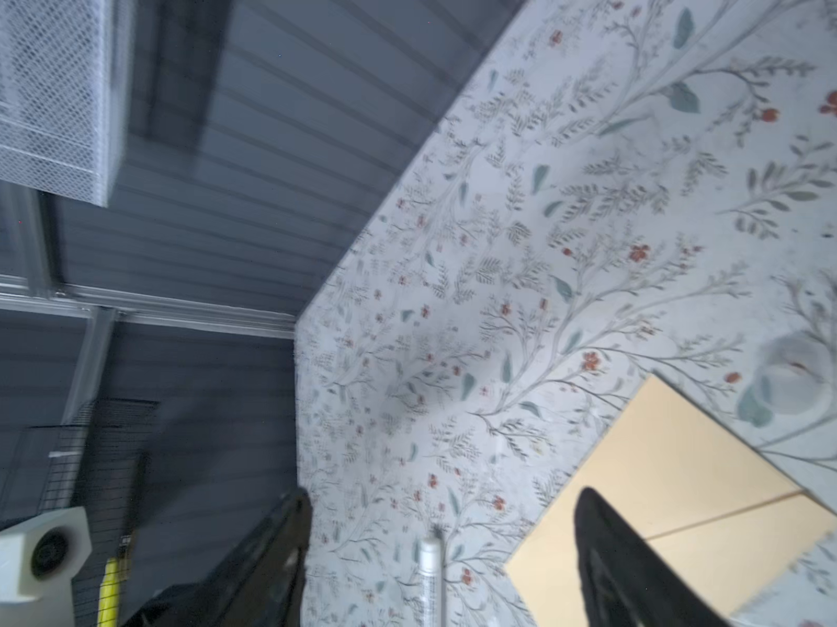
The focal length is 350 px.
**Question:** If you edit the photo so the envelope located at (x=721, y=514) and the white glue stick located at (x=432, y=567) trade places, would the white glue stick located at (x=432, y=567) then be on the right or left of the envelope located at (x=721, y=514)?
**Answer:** Right.

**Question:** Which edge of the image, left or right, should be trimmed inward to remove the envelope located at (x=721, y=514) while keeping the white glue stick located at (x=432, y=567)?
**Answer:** Right.

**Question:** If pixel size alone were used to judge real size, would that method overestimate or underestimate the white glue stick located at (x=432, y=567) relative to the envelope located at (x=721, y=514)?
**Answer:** Underestimate.

